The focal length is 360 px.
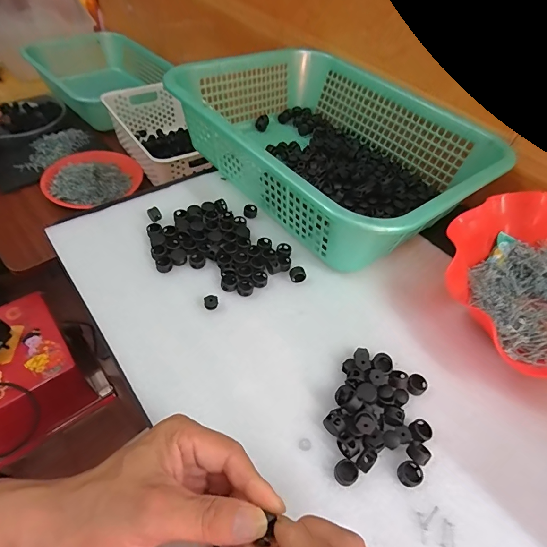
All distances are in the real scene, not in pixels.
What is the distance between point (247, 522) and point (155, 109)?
959 millimetres

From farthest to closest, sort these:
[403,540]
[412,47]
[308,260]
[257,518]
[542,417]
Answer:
[412,47] > [308,260] > [542,417] > [403,540] > [257,518]

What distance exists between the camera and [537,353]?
35.6cm

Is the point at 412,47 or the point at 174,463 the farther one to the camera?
the point at 412,47

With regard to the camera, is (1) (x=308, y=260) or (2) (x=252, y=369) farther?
(1) (x=308, y=260)

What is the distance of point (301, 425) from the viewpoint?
0.300 meters

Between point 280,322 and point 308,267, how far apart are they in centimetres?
8.0

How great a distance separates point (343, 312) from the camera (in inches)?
14.74

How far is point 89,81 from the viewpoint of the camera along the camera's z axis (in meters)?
1.128

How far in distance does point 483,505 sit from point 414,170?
0.424 metres

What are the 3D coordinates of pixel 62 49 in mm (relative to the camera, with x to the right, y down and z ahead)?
(-599, -636, 1033)

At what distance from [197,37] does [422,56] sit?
3.591 feet

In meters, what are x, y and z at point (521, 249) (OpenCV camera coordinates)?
(0.278, -0.027, 0.408)

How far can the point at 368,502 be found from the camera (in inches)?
10.62

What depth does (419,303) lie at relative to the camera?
391 mm

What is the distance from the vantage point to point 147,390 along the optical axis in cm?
31.0

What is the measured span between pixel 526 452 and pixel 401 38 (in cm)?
54.1

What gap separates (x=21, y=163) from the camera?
2.629 ft

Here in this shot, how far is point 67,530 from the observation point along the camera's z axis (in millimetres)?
192

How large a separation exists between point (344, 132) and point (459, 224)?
11.36 inches

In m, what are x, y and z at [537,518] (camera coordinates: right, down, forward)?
(0.196, 0.182, 0.270)

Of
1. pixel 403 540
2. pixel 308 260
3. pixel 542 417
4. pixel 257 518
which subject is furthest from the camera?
pixel 308 260
